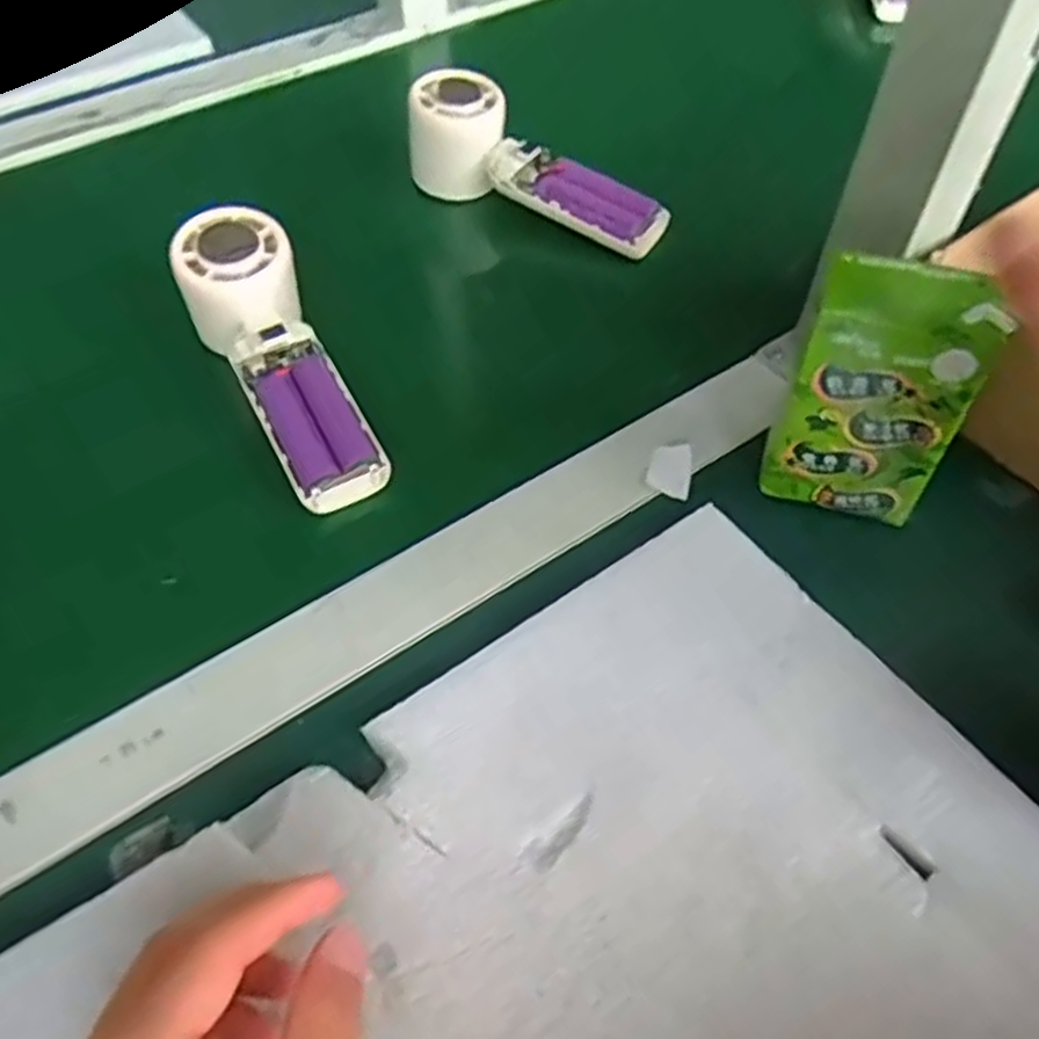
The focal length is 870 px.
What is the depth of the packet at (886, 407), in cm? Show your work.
Opposite edges: (934, 265), (843, 513)
Actual size ~ 10.9 cm
Apparent size = sqrt((934 - 843)**2 + (513 - 265)**2) = 264 px
Distance from the camera = focal length * actual size / apparent size = 870 * 10.9 / 264 = 35.9 cm
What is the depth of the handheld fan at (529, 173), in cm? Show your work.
Opposite edges: (408, 130), (671, 214)
Actual size ~ 16.1 cm
Apparent size = sqrt((671 - 408)**2 + (214 - 130)**2) = 276 px
Distance from the camera = focal length * actual size / apparent size = 870 * 16.1 / 276 = 50.8 cm
